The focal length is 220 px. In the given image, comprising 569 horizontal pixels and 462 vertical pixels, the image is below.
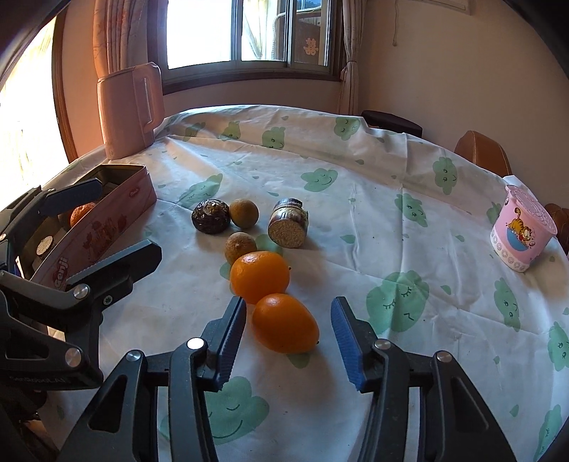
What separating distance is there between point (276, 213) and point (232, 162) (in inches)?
6.84

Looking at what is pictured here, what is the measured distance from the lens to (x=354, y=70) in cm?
157.9

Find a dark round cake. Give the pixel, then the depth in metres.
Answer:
[209,215], 0.185 metres

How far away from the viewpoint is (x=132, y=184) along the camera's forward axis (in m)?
0.191

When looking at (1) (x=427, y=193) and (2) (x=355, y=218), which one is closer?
(2) (x=355, y=218)

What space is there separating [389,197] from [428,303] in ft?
0.488

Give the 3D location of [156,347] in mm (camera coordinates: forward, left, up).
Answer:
(115, 87, -68)

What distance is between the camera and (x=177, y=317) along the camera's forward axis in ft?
0.436

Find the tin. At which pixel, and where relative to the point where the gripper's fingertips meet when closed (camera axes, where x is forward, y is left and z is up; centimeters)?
[117, 209], offset (4.9, 18.2, 7.4)

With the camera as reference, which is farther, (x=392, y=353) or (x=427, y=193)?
(x=427, y=193)

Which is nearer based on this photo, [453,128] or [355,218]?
[355,218]

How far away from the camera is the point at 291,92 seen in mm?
1441

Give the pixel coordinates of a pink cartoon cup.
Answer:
[520, 227]

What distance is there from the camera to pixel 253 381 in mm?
107

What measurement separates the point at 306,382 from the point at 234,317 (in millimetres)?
60

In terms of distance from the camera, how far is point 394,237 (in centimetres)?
19.1

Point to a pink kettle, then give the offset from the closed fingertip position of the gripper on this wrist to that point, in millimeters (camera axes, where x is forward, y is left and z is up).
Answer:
[128,109], offset (179, 343, 329)

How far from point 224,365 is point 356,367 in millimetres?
49

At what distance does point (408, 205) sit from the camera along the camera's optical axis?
0.237m

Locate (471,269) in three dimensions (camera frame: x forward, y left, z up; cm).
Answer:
(16.8, -19.5, -2.6)

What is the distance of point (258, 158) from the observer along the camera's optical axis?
31.2cm
